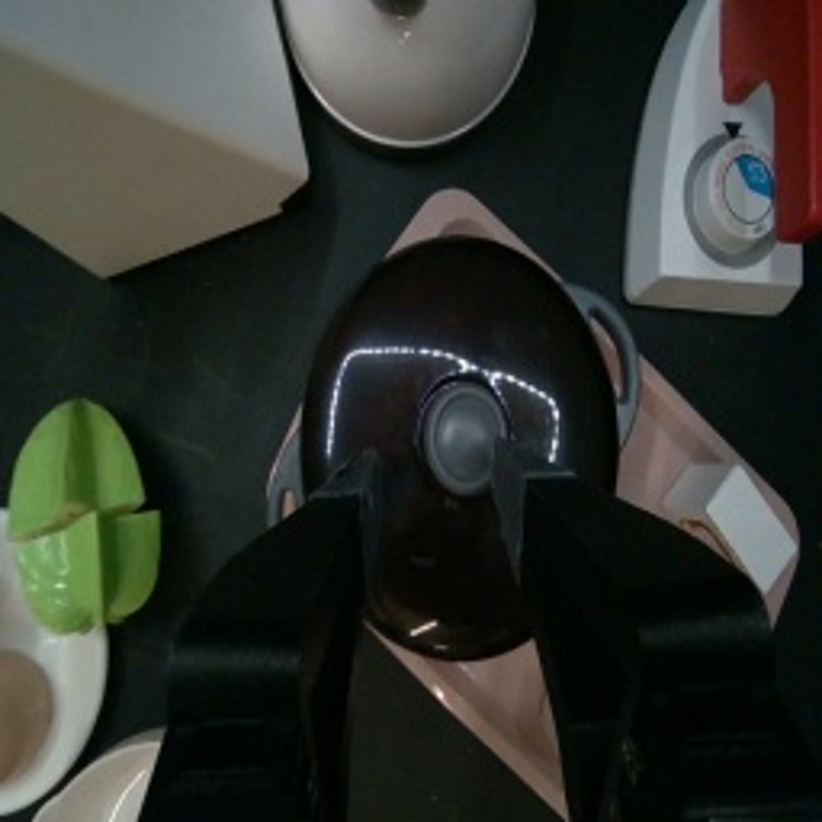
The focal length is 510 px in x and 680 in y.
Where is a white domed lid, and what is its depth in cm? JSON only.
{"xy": [412, 56], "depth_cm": 21.3}
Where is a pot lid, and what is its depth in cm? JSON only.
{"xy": [447, 435], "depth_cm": 15.9}
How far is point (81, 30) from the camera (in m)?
0.14
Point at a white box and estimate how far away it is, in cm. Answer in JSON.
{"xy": [133, 146], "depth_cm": 17.0}
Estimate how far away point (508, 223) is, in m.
0.25
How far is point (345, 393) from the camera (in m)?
0.17
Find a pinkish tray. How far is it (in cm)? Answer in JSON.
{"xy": [656, 447], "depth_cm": 24.6}
